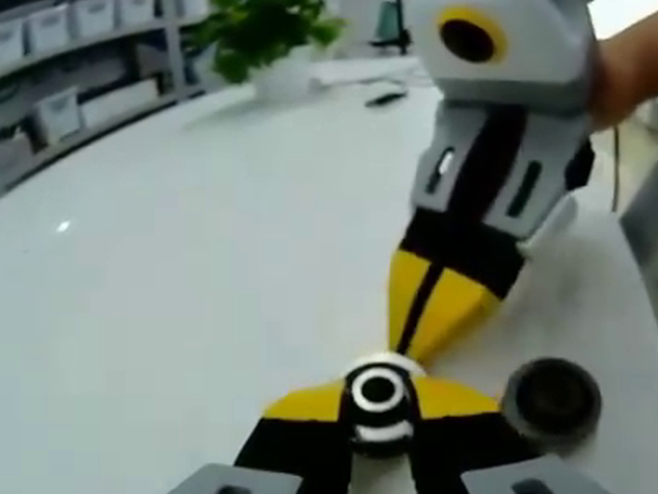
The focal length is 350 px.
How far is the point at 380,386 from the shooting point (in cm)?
11.1

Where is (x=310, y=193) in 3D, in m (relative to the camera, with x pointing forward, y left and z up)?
(0.319, 0.018, 0.049)

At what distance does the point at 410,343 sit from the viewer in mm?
142

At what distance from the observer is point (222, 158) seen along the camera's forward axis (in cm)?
45.7

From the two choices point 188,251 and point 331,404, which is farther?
point 188,251

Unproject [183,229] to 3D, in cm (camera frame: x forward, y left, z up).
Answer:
(29.6, 13.2, 1.4)

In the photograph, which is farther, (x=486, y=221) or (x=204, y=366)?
(x=204, y=366)

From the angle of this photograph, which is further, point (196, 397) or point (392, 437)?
point (196, 397)

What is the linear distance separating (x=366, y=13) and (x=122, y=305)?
4999 mm

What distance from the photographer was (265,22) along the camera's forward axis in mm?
628

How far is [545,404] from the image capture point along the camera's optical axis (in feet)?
0.331

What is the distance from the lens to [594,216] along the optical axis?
0.221 m

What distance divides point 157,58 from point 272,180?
272.9cm

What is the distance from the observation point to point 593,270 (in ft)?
0.573

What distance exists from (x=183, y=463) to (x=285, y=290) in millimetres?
118

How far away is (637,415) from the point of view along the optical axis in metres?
0.094

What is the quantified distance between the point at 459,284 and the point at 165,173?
44.0cm

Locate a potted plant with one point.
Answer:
(262, 22)
